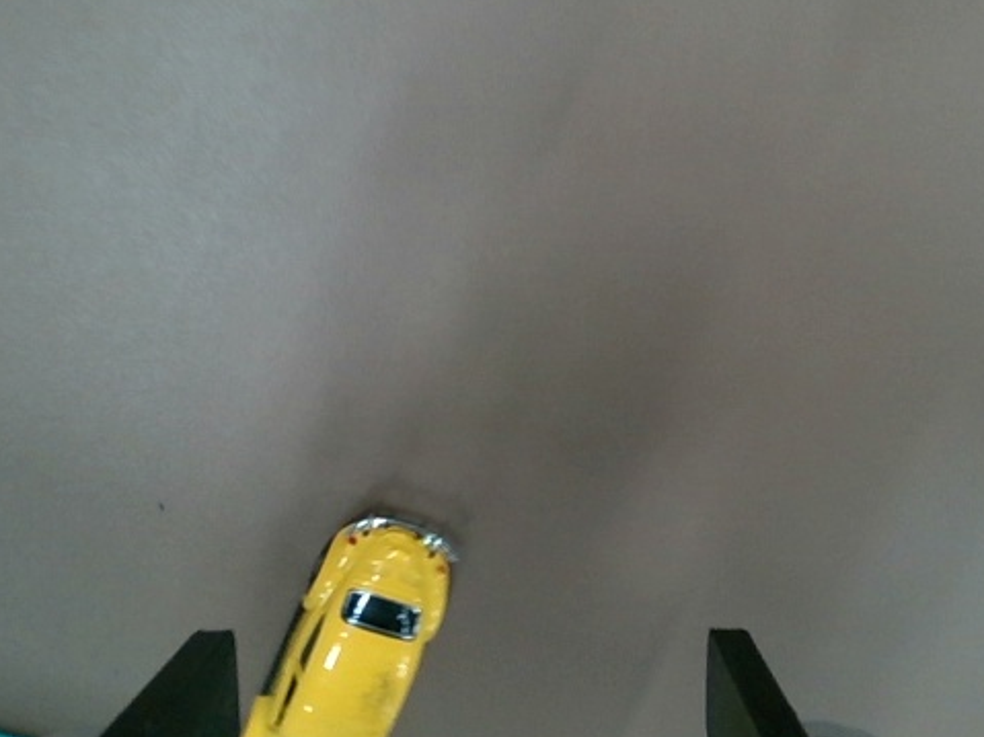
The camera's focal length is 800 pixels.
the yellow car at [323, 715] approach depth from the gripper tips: 0.093 m
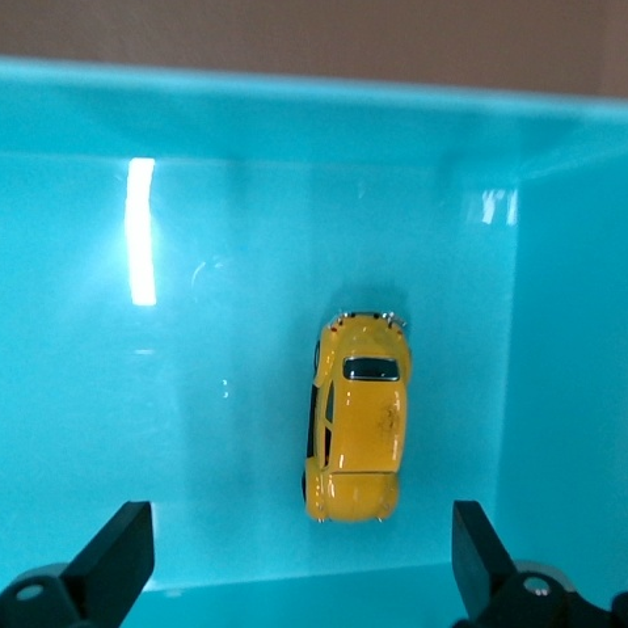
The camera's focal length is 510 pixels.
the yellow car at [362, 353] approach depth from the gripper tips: 0.047 m
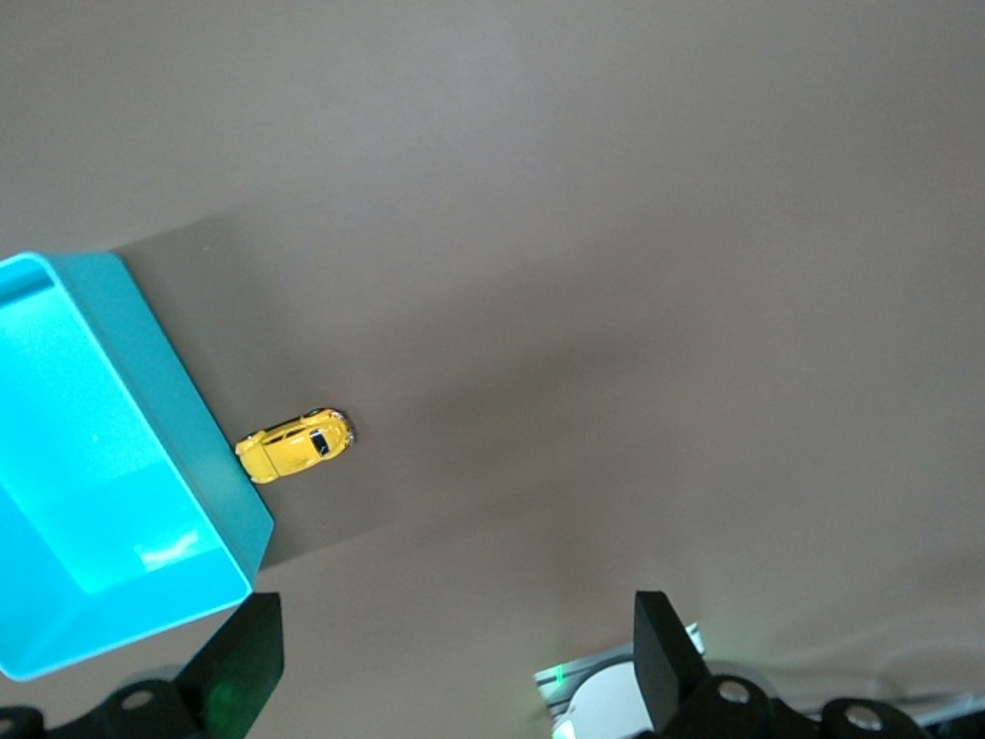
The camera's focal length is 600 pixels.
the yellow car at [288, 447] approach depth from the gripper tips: 0.384 m
